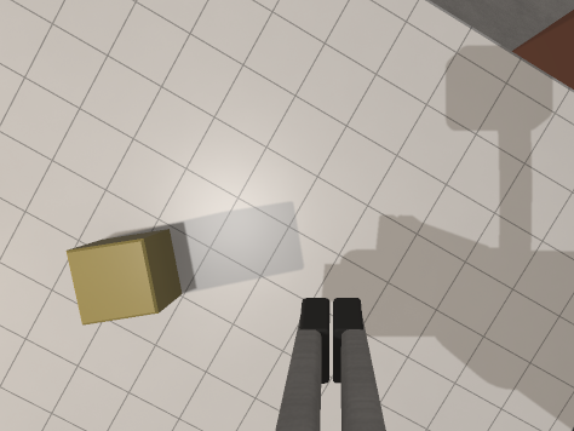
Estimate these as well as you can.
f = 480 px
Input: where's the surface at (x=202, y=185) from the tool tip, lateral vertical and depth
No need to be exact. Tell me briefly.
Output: Estimate: 0.07 meters left, 0.00 meters up and 0.12 meters forward.
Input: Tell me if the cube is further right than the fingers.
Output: no
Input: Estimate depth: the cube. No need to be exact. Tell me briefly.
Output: Looks like 0.22 meters.
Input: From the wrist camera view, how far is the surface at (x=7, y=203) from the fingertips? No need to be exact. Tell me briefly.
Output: 0.21 meters in a straight line.
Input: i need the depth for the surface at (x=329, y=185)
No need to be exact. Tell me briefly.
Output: Around 0.26 meters.
